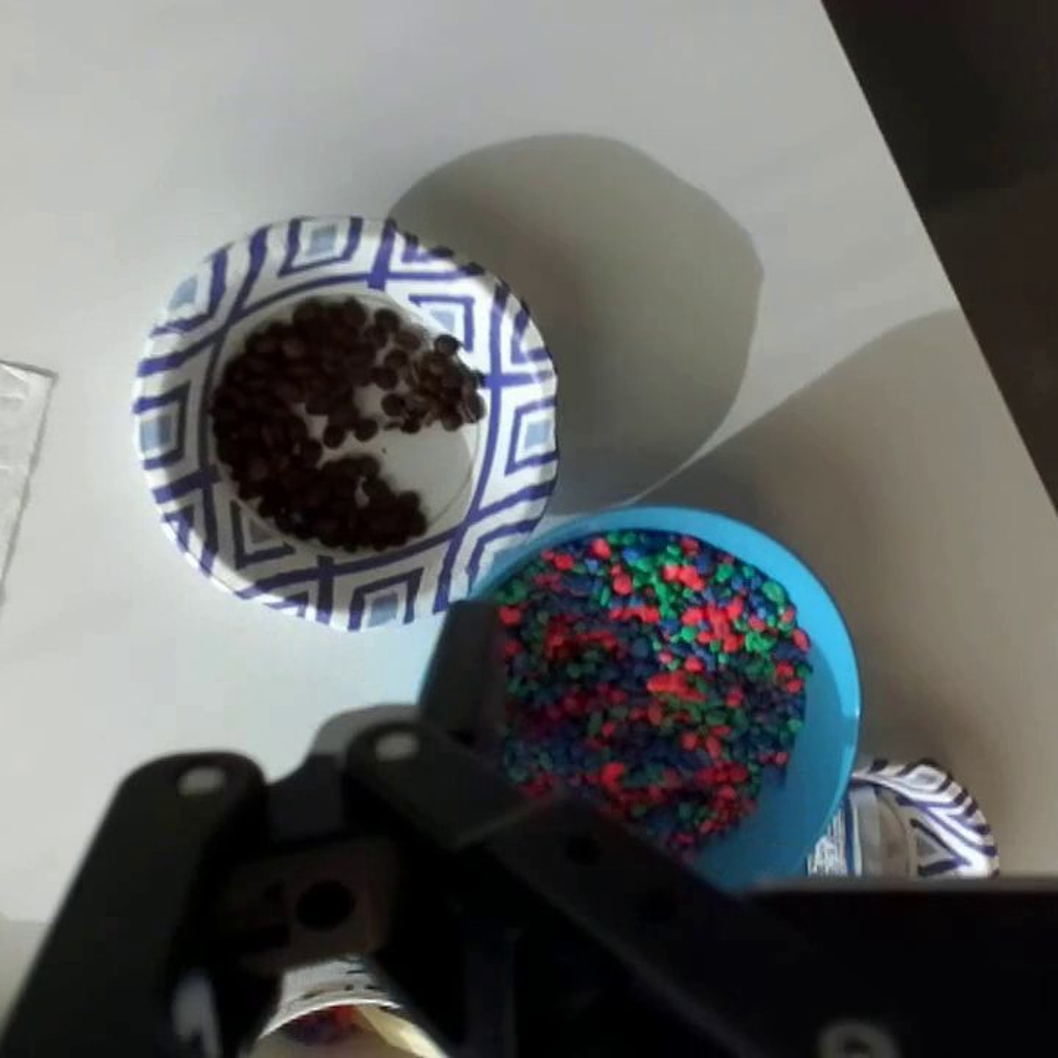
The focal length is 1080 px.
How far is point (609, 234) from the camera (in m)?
0.432
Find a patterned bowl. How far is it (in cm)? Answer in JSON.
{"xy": [481, 472], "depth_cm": 42.9}
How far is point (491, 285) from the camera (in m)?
0.388
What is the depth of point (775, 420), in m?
0.465
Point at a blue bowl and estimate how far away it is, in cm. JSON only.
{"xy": [761, 854], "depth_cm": 44.1}
